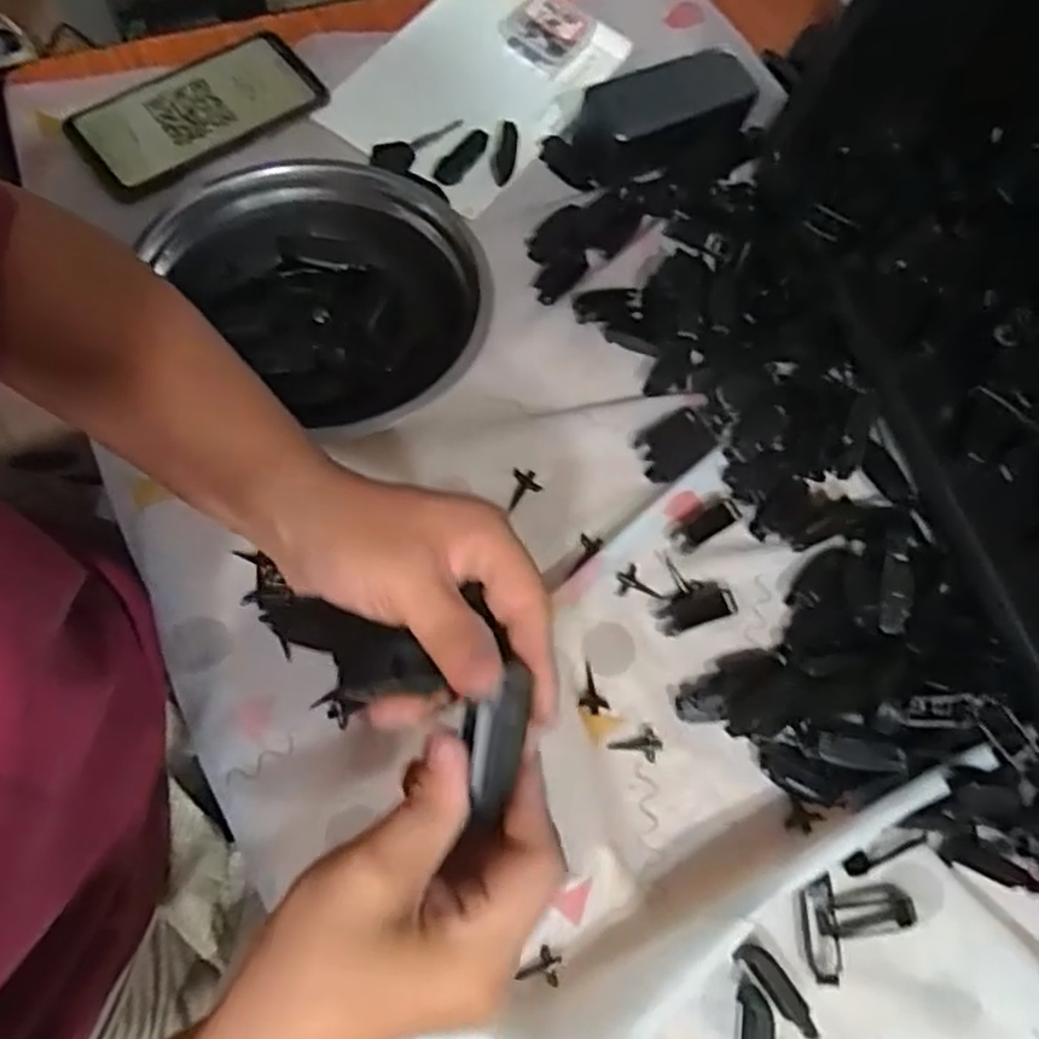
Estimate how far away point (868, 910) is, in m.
0.43
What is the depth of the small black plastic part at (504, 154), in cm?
57.6
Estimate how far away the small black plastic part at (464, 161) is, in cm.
57.2
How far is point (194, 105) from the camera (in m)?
0.55
